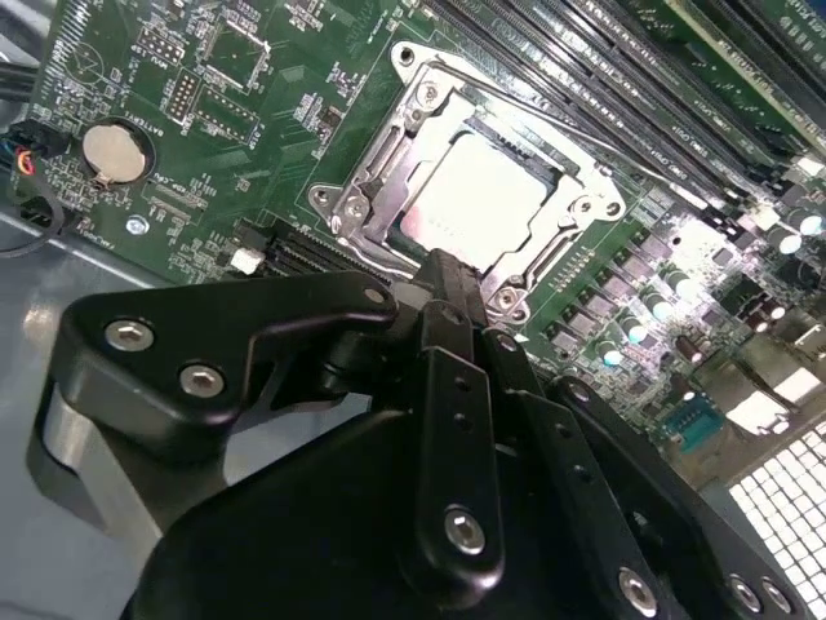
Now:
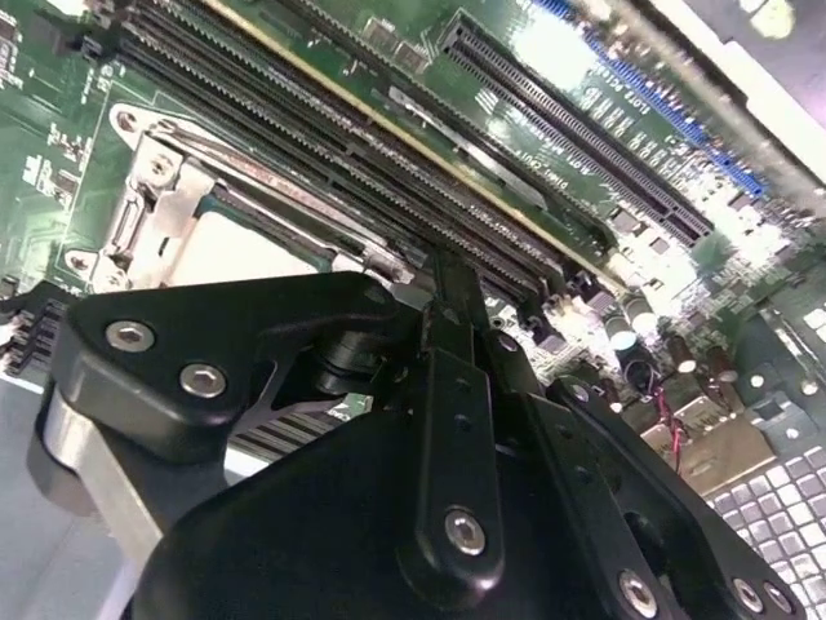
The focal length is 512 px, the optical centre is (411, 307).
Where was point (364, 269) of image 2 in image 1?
[582, 188]
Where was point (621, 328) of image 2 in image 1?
[786, 235]
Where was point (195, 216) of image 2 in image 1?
[451, 141]
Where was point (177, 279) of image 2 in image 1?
[417, 206]
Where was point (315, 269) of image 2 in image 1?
[545, 188]
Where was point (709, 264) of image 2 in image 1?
out of view
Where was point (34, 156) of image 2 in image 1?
[310, 94]
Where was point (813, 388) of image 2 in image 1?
out of view
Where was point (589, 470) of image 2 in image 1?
on the gripper
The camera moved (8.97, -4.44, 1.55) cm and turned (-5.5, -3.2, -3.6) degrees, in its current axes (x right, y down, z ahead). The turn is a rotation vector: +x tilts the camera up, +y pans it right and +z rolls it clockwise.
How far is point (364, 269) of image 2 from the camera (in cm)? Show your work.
Same point in image 1: (582, 188)
Lens distortion: small
With the camera's turn undone = (582, 188) rotated by (5.5, 3.2, 3.6) degrees = (629, 144)
Shift in x = 629 - 364 = 265 px
Pixels from centre = 629 - 411 = 218 px
Depth = (focal length × move right - pixels from centre × move ahead) / shift = (512 × 8.97 - 218 × 1.55) / 265 = (4592.64 - 337.9) / 265 = 4254.74 / 265 = 16.1 cm
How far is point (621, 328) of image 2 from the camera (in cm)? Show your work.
Same point in image 1: (786, 235)
Lens distortion: small
With the camera's turn undone = (786, 235) rotated by (5.5, 3.2, 3.6) degrees = (844, 206)
Shift in x = 844 - 621 = 223 px
Pixels from centre = 844 - 411 = 433 px
Depth = (focal length × move right - pixels from centre × move ahead) / shift = (512 × 8.97 - 433 × 1.55) / 223 = (4592.64 - 671.15) / 223 = 3921.49 / 223 = 17.6 cm
